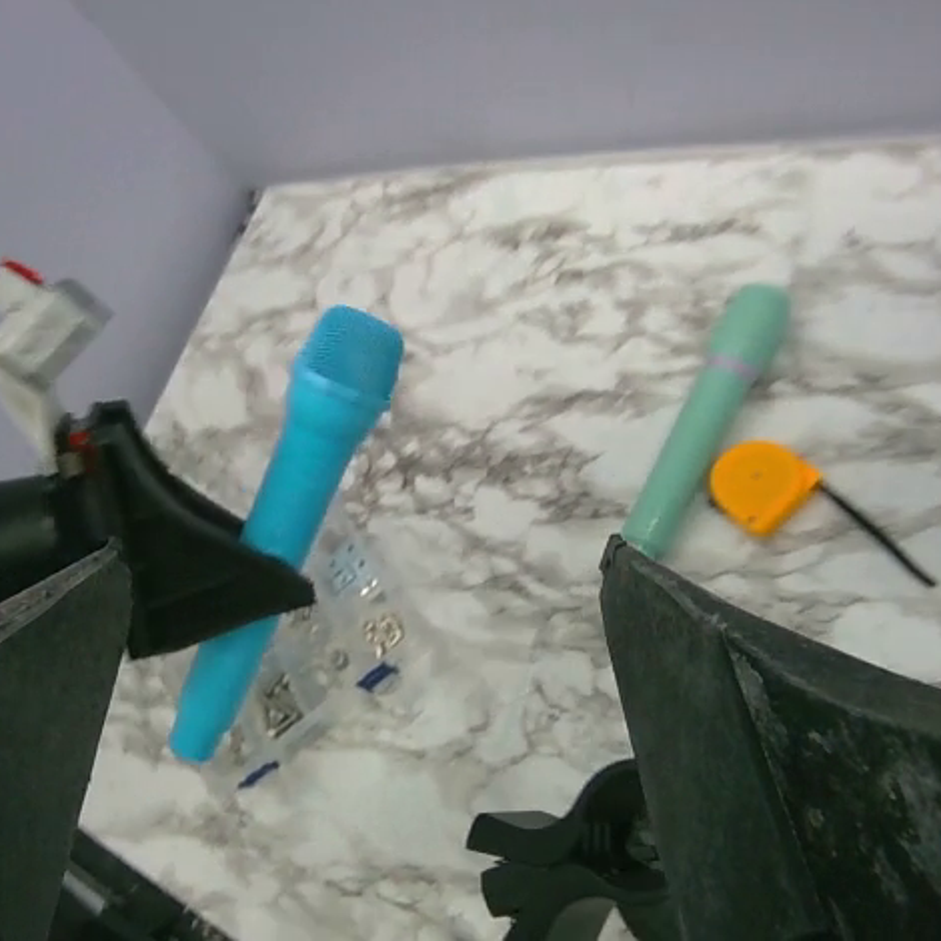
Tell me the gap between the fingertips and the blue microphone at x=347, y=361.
20.6 cm.
